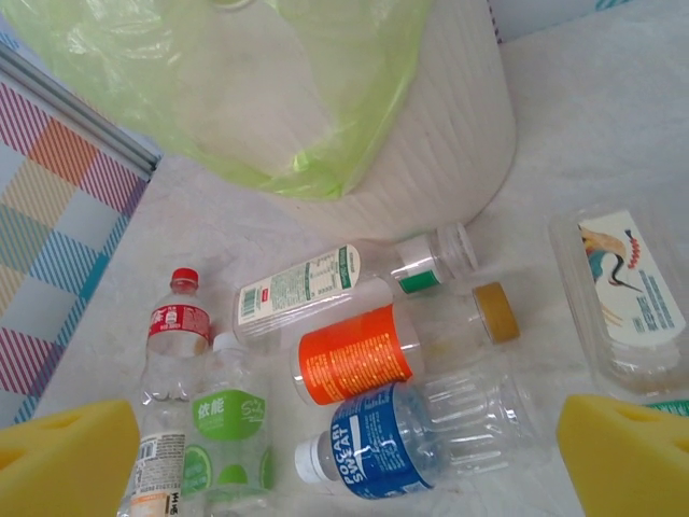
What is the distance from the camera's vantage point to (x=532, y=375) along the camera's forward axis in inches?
10.86

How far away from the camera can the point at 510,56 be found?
0.421m

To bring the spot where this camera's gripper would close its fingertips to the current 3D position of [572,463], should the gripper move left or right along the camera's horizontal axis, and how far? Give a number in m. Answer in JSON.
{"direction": "right", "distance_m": 0.048}

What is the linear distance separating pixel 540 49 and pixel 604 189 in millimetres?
181

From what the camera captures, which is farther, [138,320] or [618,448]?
[138,320]

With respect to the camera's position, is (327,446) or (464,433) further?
(327,446)

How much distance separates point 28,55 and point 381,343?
74.8 centimetres

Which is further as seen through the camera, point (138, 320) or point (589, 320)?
point (138, 320)

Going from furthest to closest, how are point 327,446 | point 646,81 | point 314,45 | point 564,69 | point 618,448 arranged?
point 564,69 > point 646,81 > point 327,446 > point 314,45 > point 618,448

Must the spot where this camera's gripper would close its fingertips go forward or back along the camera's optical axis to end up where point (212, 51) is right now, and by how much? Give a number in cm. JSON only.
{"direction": "forward", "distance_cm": 9.8}

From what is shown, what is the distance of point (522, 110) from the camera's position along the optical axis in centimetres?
38.2

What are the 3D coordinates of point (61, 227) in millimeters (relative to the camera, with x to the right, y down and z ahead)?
(-485, -56, 733)

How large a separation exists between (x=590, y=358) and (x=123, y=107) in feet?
0.968

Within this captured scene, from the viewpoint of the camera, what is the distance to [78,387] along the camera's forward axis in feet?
1.903

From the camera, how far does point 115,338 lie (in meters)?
0.584

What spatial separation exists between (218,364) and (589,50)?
1.426ft

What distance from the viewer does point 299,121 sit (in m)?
0.230

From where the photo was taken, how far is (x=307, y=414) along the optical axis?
1.172ft

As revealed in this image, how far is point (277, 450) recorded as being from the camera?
35.6 centimetres

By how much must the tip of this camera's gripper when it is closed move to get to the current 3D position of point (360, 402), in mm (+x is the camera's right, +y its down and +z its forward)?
(12, 56, 178)

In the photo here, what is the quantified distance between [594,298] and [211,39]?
229 millimetres

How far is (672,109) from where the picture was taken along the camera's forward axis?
308mm

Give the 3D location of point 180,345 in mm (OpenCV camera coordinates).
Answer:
(-161, 86, 426)

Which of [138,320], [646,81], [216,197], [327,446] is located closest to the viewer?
[327,446]

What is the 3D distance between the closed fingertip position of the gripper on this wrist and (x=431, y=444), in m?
0.173

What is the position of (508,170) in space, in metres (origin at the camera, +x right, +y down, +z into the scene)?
(0.143, -0.075, 0.355)

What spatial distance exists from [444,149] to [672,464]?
0.810 ft
